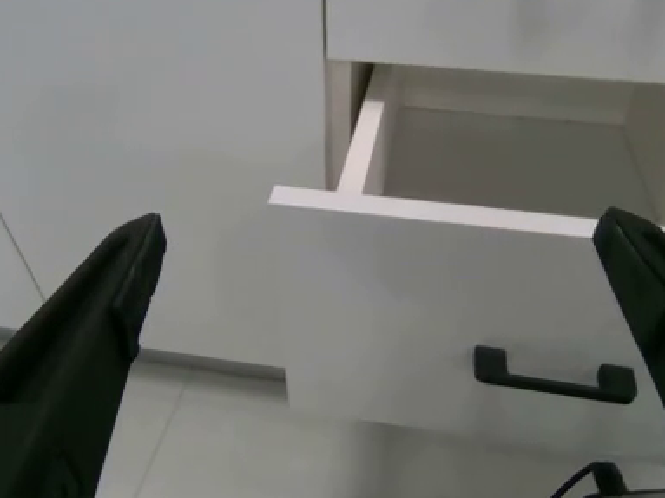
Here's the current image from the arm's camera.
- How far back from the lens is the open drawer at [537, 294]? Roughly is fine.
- 34 cm
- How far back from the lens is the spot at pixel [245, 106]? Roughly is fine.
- 50 cm
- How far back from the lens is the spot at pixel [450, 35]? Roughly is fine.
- 44 cm
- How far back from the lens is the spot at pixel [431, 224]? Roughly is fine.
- 32 cm
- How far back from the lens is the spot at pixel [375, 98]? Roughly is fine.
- 49 cm
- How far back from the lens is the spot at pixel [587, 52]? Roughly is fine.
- 43 cm
